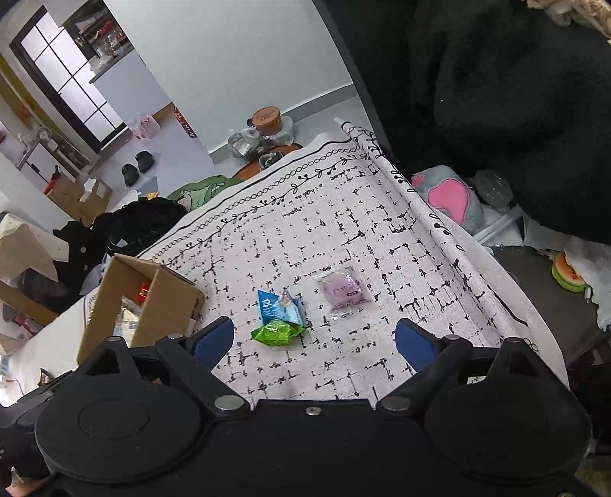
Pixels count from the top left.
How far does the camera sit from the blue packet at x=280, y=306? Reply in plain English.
Close to 319mm.
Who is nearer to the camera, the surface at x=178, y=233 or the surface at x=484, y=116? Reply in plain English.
The surface at x=484, y=116 is nearer.
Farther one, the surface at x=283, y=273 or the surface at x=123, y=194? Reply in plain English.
The farther one is the surface at x=123, y=194.
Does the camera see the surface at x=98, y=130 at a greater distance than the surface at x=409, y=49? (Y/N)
Y
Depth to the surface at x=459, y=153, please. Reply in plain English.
I'd say 270mm.
